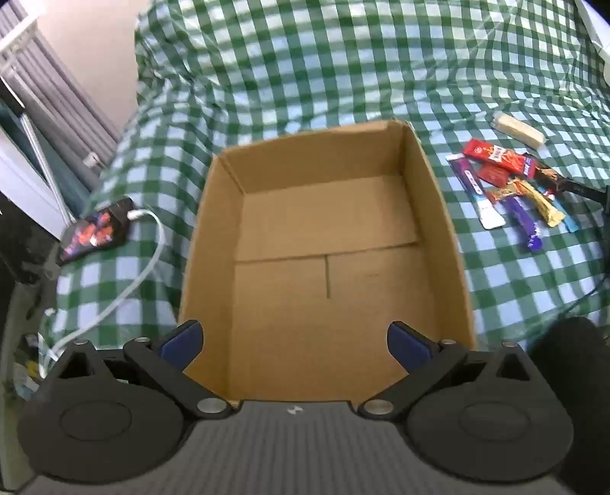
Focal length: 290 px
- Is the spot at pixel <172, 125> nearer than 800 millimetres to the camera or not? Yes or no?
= Yes
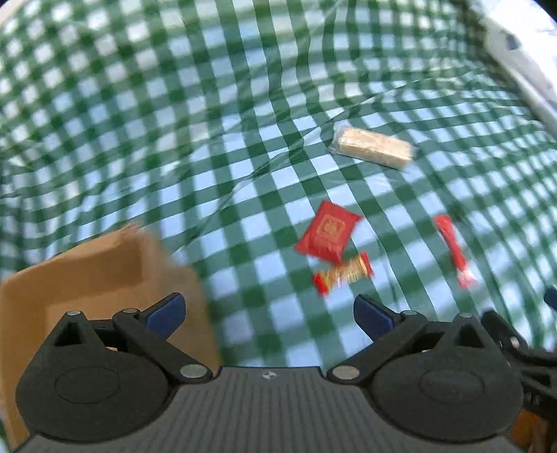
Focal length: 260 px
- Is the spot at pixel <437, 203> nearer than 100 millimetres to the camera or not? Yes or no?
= No
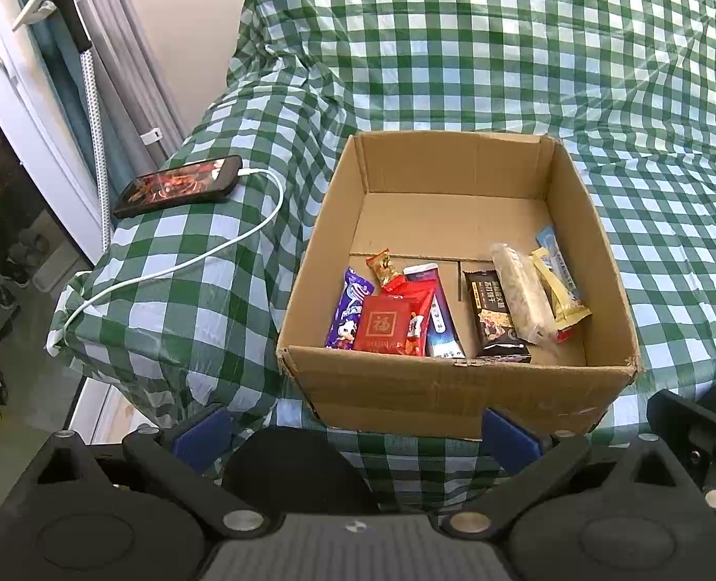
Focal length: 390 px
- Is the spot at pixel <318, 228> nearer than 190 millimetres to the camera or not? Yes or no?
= No
